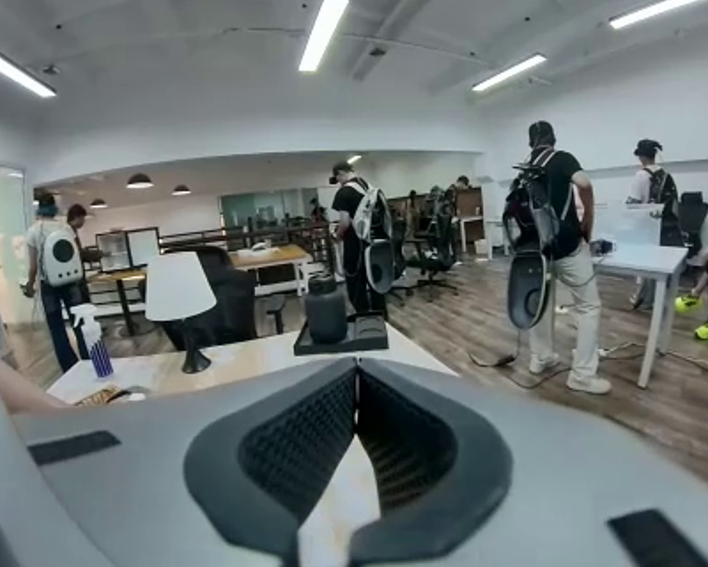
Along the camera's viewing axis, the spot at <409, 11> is 2.0m out.
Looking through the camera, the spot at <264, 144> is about 3.3m away.
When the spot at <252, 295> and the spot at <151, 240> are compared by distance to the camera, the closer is the spot at <252, 295>.
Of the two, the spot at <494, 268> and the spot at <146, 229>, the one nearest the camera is the spot at <146, 229>.
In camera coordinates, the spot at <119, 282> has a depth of 2.6m.
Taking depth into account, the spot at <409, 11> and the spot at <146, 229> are 3.9m apart.
